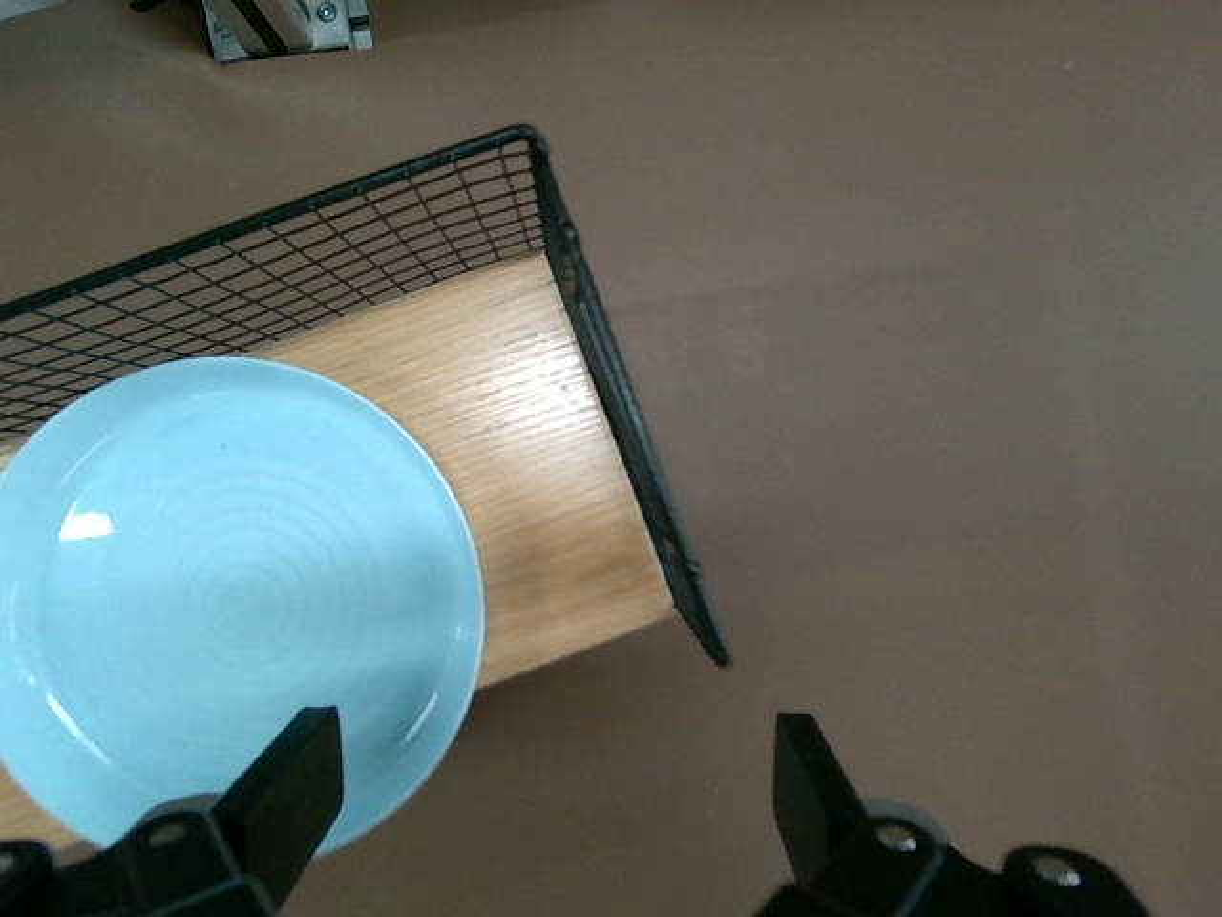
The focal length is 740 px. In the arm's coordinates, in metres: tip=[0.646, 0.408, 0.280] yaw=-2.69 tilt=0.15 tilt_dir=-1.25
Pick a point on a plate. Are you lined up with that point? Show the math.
Plate: at (235, 553)
Spot straight below the gripper: (578, 629)
Gap right in the picture ≈ -0.115 m
Gap up in the picture ≈ 0.033 m
Picture right, in the arm's axes = (cos(yaw), sin(yaw)) = (cos(-2.69), sin(-2.69)) = (-0.900, -0.436)
Picture up, in the arm's axes = (-sin(yaw), cos(yaw)) = (0.436, -0.900)
Move = gap right * picture right + gap up * picture up = -0.115 * (-0.900, -0.436) + 0.033 * (0.436, -0.900) = (0.118, 0.020) m
New position = tip + move = (0.646, 0.408) + (0.118, 0.020) = (0.764, 0.428) m
Length of the move = sqrt(0.118^2 + 0.020^2) = 0.120 m
Lined up (within 0.02 m)? 0.120 >= 0.02, so no
